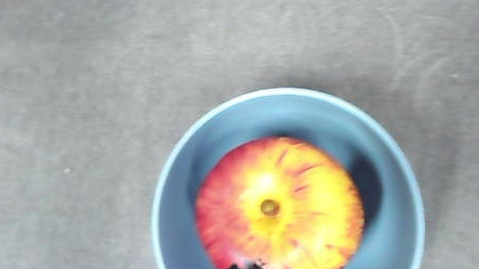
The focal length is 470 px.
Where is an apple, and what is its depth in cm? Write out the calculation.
Location: (281, 208)
Endpoints: (201, 184), (359, 241)
Size in pixels = √((359 − 201)² + (241 − 184)²) = 168 px
Actual size ≈ 7.4 cm
Depth = focal length × actual size / size in pixels = 470 × 7.4 / 168 = 20.7 cm
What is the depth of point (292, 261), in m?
0.195
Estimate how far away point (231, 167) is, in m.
0.207
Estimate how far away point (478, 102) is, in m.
0.238
